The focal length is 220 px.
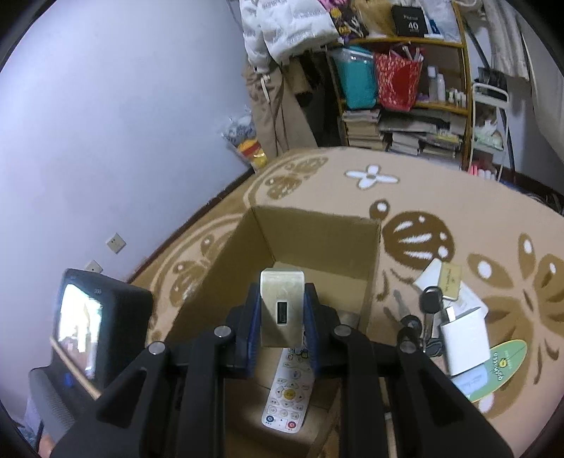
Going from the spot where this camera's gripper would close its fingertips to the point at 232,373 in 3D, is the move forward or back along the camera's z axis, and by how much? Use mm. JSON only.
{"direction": "back", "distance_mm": 68}

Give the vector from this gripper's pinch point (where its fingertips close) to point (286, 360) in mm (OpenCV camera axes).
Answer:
(5, 95, 71)

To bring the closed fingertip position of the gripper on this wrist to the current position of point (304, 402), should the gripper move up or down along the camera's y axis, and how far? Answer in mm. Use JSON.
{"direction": "down", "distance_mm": 128}

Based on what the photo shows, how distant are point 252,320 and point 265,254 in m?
0.199

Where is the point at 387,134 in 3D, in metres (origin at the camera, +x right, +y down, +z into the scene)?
(0.547, -0.511, 0.930)

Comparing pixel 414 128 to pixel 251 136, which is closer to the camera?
pixel 414 128

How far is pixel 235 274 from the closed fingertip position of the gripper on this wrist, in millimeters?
114

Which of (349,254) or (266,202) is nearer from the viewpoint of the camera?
(349,254)

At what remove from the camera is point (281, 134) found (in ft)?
3.592

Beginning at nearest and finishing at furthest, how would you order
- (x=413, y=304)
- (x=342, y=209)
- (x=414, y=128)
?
1. (x=413, y=304)
2. (x=342, y=209)
3. (x=414, y=128)

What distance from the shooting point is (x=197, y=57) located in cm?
85.2

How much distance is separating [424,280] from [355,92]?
0.946 m

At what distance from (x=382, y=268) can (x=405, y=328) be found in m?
0.090

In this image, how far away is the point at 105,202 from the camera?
81.2 centimetres

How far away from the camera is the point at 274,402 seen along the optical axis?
171 millimetres

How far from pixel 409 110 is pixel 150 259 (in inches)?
59.28

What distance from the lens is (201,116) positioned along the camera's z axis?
1023mm

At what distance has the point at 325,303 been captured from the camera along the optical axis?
0.833ft

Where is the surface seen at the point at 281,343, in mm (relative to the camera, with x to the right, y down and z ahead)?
(1, 57, 104)

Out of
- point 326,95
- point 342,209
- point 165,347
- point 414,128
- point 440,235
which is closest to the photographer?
point 165,347

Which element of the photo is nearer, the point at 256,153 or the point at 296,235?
the point at 296,235

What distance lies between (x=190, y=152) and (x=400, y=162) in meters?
1.042

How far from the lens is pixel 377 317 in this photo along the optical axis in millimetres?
224

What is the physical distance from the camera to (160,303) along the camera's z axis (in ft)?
1.111

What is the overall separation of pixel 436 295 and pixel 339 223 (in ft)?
0.456

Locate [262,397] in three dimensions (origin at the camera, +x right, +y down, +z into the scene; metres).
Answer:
(-0.021, 0.179, 0.189)

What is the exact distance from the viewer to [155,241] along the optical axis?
107.4 centimetres
